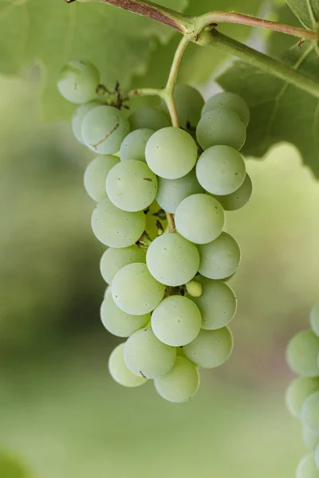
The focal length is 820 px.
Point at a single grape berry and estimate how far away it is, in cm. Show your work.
Pixel: (148, 354)
Edge pixels: (127, 340), (170, 369)
Size in pixels = √((170 - 127)² + (369 - 340)²) = 52 px
True size ≈ 1.5 cm
Depth = focal length × true size / size in pixels = 820 × 1.5 / 52 = 23.7 cm
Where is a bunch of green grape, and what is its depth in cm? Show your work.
Pixel: (139, 234)
Edge pixels: (151, 107), (178, 401)
Size in pixels = √((178 - 151)² + (401 - 107)²) = 295 px
True size ≈ 8.6 cm
Depth = focal length × true size / size in pixels = 820 × 8.6 / 295 = 23.9 cm
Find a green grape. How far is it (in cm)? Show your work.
Pixel: (116, 225)
Edge pixels: (92, 215), (141, 234)
Size in pixels = √((141 - 92)² + (234 - 215)²) = 53 px
True size ≈ 1.6 cm
Depth = focal length × true size / size in pixels = 820 × 1.6 / 53 = 24.8 cm
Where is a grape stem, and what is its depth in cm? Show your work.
Pixel: (173, 80)
Edge pixels: (171, 123), (183, 37)
Size in pixels = √((183 - 171)² + (123 - 37)²) = 87 px
True size ≈ 2.6 cm
Depth = focal length × true size / size in pixels = 820 × 2.6 / 87 = 24.5 cm
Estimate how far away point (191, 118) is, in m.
0.259
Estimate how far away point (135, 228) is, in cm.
24.2
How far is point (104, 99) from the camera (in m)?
0.267
